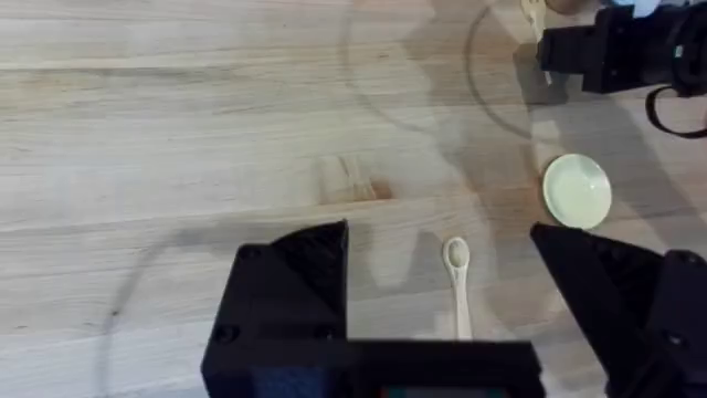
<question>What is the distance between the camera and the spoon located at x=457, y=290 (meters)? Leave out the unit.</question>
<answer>0.390</answer>
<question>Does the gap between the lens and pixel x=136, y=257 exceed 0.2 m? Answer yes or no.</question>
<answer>Yes</answer>
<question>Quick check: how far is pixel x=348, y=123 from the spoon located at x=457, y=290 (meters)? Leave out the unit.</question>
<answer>0.194</answer>
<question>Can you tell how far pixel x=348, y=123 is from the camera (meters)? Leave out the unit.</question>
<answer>0.395</answer>
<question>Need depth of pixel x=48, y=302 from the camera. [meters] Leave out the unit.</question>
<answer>0.324</answer>
